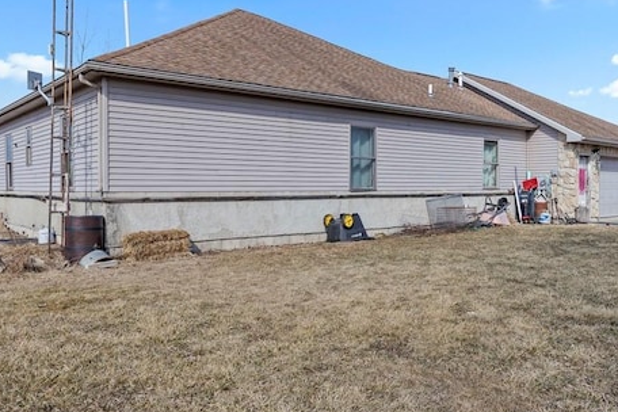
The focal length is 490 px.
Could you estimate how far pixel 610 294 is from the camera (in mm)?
5617

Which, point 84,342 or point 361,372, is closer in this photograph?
point 361,372

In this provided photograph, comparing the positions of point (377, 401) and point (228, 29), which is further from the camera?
point (228, 29)

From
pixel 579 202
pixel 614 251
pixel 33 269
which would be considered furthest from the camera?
pixel 579 202

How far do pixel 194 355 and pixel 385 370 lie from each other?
142cm

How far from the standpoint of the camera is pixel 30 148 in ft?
43.1

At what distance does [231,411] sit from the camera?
279cm

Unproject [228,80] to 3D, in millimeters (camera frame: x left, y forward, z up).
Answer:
(1583, 9637, 2470)

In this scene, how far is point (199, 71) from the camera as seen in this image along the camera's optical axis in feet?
31.1

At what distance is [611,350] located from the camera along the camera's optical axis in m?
3.76

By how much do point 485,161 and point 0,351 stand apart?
14570 millimetres

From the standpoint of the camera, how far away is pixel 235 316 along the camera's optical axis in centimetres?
483

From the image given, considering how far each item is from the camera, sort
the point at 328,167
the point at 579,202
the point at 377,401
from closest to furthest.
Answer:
the point at 377,401 < the point at 328,167 < the point at 579,202

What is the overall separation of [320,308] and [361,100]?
24.3ft

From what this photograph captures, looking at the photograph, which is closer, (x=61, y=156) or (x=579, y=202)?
(x=61, y=156)

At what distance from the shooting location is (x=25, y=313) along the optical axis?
491 centimetres

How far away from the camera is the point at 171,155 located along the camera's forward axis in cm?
932

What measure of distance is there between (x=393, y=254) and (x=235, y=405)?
21.6ft

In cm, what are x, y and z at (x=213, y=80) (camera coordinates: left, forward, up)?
(184, 943, 242)

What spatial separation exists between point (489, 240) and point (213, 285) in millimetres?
6993

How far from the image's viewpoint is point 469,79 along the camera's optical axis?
18745 millimetres

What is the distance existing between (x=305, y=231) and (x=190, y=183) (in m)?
2.96

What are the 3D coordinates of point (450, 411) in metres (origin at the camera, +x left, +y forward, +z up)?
(-0.81, 2.79, -1.17)
